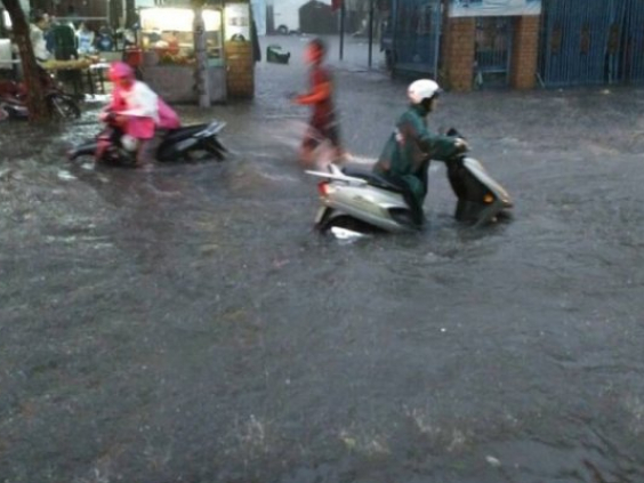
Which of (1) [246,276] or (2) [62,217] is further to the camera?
(2) [62,217]

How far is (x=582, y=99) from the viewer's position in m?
16.9

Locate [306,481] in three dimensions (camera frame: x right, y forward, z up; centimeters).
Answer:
(-7, 358, -111)

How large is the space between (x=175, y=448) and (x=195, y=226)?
13.1ft

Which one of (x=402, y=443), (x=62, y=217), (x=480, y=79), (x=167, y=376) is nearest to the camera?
(x=402, y=443)

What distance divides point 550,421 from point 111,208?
5666 millimetres

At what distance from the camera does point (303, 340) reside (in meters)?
5.03

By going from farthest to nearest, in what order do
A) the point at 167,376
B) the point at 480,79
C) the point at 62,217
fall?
the point at 480,79, the point at 62,217, the point at 167,376

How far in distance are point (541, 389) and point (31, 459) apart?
8.92 ft

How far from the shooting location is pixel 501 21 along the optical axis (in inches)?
735

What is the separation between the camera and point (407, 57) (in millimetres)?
20701

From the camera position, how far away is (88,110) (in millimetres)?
15519

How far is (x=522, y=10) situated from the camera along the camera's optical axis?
1781cm

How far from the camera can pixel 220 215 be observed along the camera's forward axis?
7992mm

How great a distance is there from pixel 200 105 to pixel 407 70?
7.11 meters

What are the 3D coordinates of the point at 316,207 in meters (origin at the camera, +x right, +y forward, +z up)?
(-0.05, 8.26, 0.37)

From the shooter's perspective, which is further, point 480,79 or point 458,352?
point 480,79

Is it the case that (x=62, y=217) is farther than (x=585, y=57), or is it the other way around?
(x=585, y=57)

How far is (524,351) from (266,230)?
10.9ft

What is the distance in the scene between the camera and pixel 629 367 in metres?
4.59

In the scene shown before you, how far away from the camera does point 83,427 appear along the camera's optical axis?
4.03m

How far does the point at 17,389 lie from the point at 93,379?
0.41 m

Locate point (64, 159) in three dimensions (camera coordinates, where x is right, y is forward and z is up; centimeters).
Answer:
(-357, 1073, 114)
